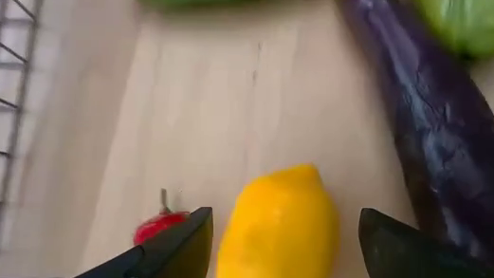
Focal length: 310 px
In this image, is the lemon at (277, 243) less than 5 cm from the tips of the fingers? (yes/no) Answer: yes
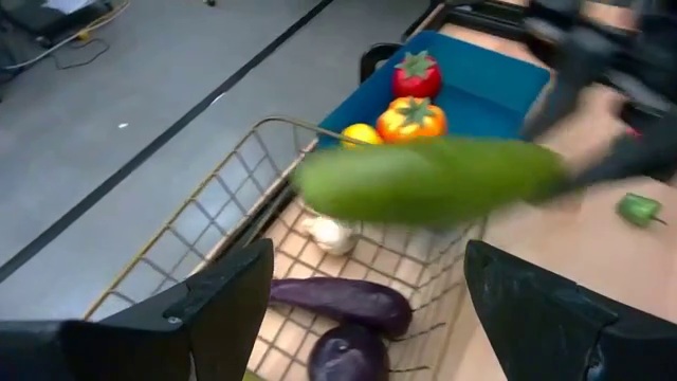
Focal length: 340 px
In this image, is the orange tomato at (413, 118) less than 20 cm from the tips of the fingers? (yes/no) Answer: no
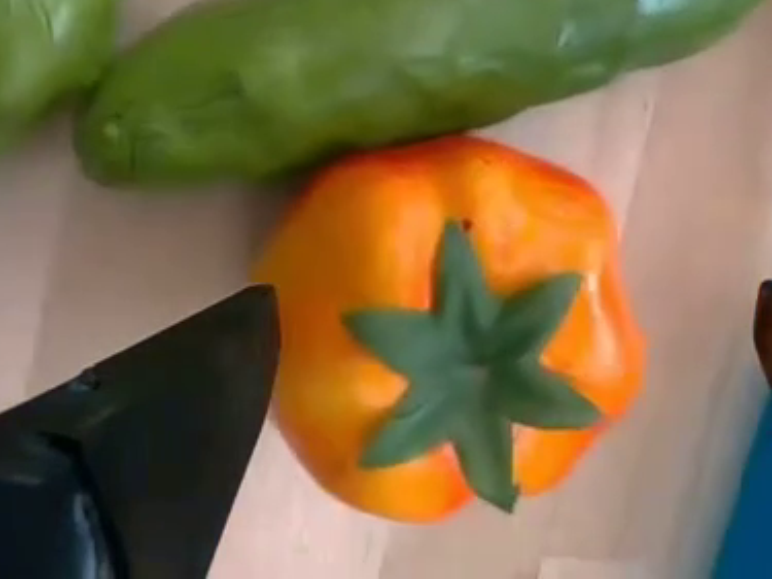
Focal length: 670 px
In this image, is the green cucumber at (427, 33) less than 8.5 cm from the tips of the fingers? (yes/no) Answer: yes
